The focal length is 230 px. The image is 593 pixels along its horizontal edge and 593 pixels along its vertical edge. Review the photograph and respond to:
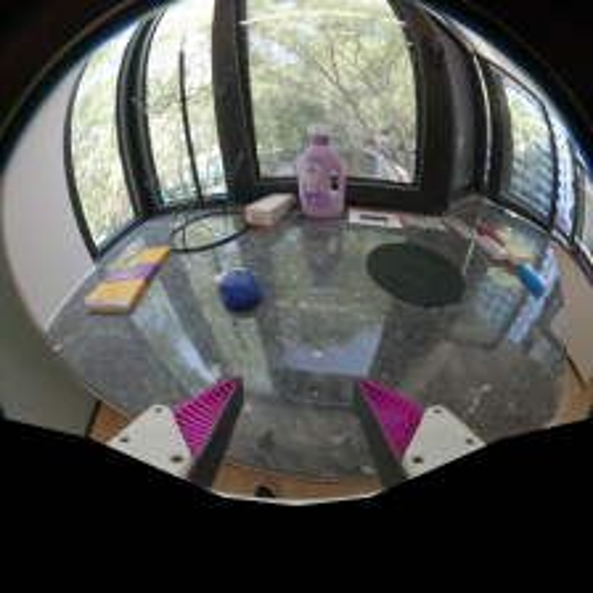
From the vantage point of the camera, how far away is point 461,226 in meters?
0.601

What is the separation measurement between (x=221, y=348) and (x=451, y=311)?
0.376 metres

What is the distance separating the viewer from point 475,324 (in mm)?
303

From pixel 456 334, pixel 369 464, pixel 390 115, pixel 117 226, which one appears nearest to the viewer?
pixel 369 464

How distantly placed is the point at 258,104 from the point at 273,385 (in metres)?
0.784

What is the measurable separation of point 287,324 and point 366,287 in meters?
0.157

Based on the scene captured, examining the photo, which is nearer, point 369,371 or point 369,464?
point 369,464

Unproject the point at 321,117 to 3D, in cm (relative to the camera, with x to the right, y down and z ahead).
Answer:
(7.8, -55.8, 56.3)

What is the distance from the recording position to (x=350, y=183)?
2.143 feet

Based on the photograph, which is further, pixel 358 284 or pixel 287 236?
pixel 287 236

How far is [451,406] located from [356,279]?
274 millimetres

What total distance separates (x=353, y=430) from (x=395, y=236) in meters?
0.475

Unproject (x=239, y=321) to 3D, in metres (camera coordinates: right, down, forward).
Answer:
(-0.089, 0.040, 0.350)

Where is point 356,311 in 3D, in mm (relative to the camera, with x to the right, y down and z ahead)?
(92, 24, 352)

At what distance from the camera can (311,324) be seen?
13.24 inches

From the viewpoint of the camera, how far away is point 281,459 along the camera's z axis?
193 millimetres

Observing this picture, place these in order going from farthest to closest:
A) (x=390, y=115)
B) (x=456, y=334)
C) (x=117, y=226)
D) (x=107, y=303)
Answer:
(x=117, y=226), (x=390, y=115), (x=107, y=303), (x=456, y=334)

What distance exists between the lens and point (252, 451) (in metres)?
0.199

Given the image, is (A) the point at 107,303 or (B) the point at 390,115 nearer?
(A) the point at 107,303

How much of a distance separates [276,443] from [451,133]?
85.2cm

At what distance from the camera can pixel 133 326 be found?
1.141ft

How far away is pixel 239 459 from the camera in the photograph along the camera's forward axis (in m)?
0.192

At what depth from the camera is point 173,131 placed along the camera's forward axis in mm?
628
